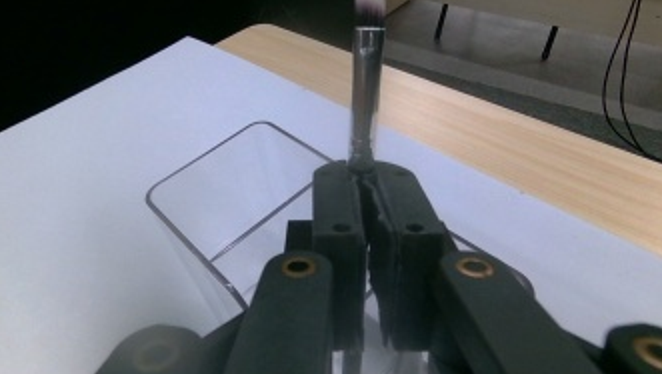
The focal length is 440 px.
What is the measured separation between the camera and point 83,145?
0.36 meters

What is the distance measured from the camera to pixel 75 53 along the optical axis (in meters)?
0.68

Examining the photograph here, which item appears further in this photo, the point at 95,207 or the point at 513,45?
the point at 513,45

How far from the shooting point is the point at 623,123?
130.3 centimetres

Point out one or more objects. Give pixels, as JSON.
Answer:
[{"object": "makeup brush", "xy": [365, 83]}]

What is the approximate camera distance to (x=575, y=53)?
158.3 cm

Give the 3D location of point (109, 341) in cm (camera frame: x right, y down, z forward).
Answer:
(-11.9, 8.3, 23.3)

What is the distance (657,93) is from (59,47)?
1.61m

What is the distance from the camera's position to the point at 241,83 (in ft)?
1.31

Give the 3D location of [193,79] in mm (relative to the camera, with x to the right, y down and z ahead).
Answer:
(-134, -105, 414)

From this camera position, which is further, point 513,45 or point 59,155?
point 513,45

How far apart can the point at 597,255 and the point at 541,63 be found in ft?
5.06

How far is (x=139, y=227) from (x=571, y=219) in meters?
0.27

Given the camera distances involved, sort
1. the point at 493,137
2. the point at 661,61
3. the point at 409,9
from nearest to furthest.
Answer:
1. the point at 493,137
2. the point at 661,61
3. the point at 409,9

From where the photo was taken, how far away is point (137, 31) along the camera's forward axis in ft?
2.44

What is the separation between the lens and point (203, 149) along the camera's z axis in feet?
1.11

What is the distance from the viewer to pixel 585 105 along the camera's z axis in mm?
1380

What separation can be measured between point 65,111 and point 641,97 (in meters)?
1.57
